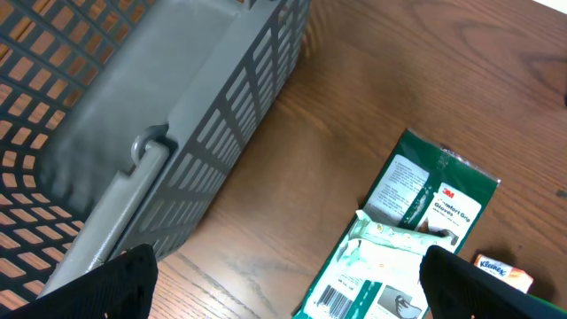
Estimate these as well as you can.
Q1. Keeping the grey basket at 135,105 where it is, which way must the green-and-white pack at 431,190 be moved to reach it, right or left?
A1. Left.

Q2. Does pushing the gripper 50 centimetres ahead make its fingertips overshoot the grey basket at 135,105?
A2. Yes.

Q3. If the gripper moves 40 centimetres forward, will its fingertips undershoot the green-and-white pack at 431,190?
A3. No.

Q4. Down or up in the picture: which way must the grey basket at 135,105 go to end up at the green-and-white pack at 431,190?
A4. Down.

